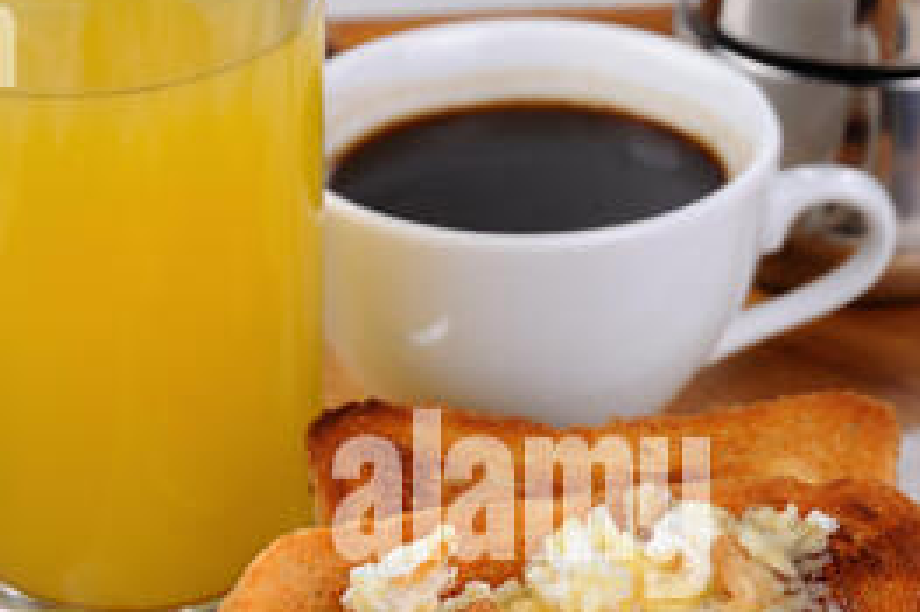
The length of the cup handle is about 4 cm.
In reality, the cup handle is 2 cm wide.
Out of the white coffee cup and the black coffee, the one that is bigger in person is the white coffee cup.
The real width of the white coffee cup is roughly 7 cm.
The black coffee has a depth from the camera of 60 cm.
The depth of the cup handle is 63 cm.
